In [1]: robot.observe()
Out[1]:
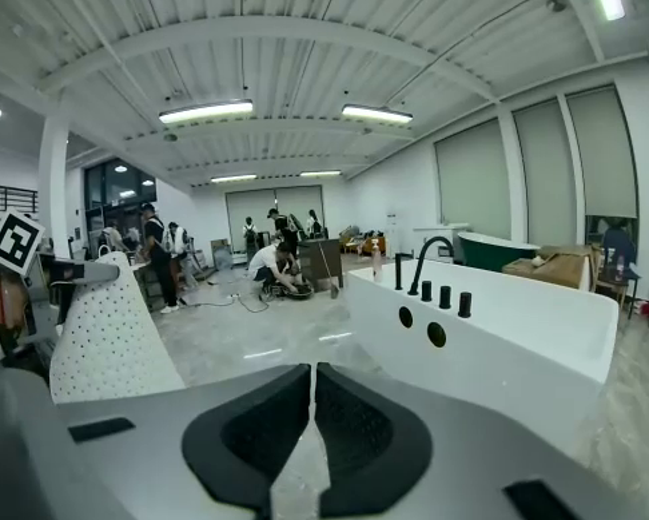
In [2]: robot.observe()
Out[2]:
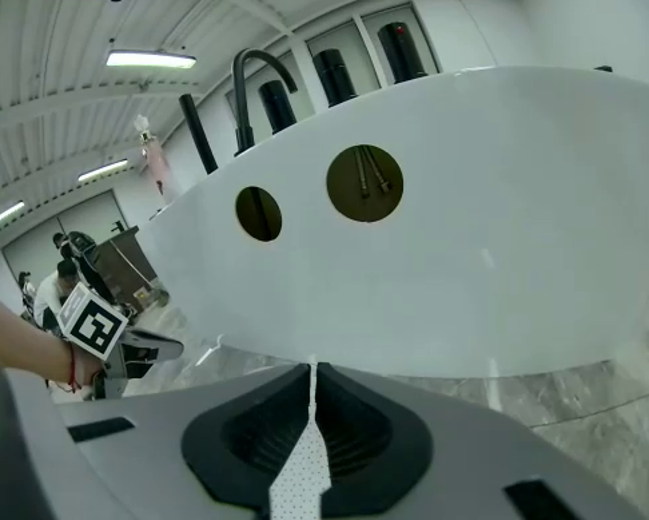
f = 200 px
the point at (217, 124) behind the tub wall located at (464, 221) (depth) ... 3.0 m
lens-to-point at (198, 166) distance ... 3.8 m
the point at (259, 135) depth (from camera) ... 3.2 m
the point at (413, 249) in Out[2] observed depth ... 0.3 m
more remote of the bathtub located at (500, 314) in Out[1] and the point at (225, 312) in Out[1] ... the point at (225, 312) in Out[1]
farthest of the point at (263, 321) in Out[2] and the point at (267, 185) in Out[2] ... the point at (263, 321) in Out[2]
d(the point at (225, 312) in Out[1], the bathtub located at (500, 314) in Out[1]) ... 2.7 m
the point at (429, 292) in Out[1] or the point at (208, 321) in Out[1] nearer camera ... the point at (429, 292) in Out[1]
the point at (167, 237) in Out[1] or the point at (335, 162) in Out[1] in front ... the point at (167, 237) in Out[1]
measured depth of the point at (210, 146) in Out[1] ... 3.5 m
